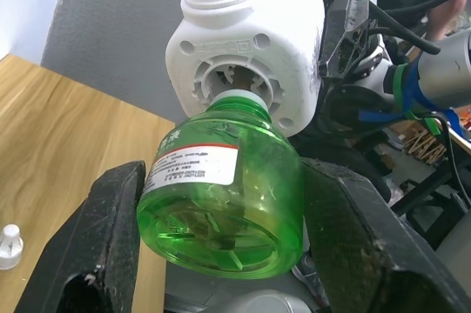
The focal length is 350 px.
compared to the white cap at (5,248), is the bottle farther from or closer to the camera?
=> closer
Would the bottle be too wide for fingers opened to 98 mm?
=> nope
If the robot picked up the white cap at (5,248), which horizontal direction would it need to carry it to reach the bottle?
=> right
